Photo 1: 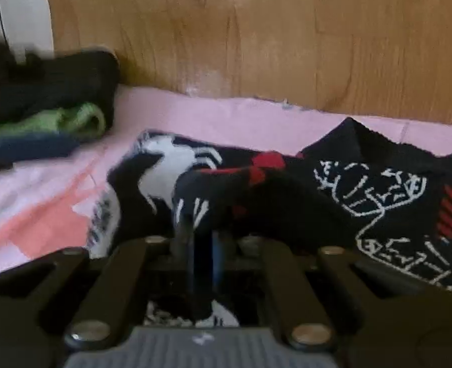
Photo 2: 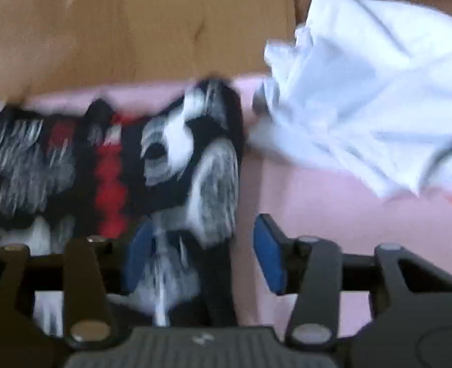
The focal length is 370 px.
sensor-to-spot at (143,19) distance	41.0 cm
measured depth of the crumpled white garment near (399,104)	26.6 cm
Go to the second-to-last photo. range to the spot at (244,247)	10.3 cm
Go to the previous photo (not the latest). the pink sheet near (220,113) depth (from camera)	42.8 cm
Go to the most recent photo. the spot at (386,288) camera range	7.4 cm
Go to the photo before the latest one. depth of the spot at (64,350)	5.4 cm
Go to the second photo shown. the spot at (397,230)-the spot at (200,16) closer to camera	the spot at (397,230)
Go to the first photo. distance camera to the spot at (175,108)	45.4 cm
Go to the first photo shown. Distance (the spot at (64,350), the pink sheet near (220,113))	39.1 cm
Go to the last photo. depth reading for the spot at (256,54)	42.6 cm
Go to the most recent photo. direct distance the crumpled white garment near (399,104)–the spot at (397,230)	10.1 cm
